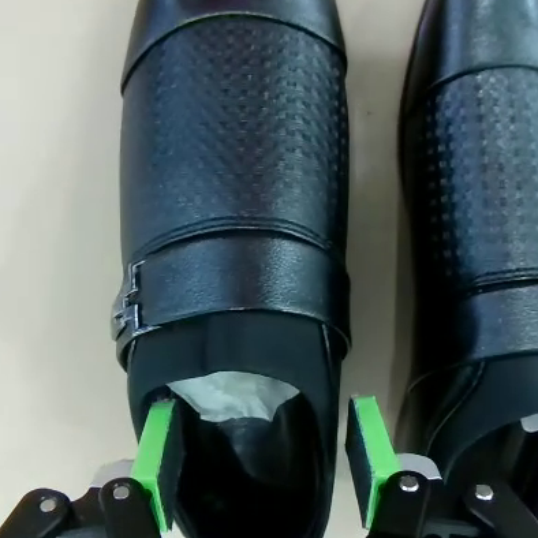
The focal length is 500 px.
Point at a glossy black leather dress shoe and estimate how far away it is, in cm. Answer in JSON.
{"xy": [232, 307], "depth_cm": 13.1}
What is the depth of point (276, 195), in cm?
14.0
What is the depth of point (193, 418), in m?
0.154
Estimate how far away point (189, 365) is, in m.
0.128
